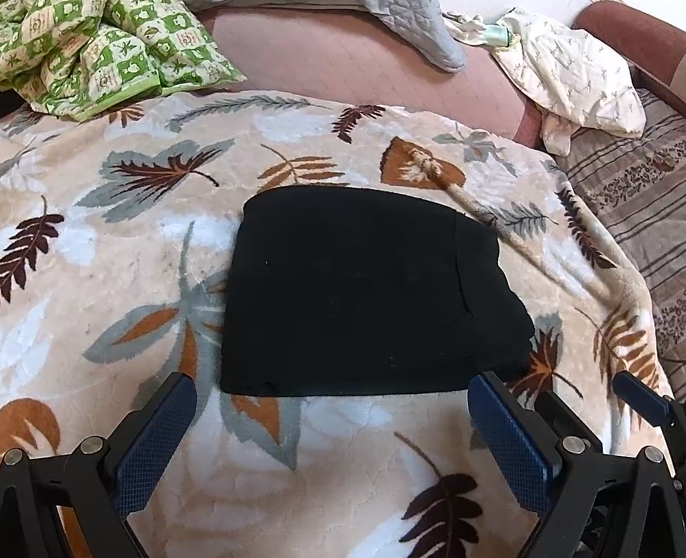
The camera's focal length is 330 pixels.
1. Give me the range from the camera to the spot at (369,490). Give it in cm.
16.0 cm
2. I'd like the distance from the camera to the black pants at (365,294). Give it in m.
0.197 m
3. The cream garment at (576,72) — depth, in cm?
46.0 cm
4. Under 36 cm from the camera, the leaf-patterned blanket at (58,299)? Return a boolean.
True
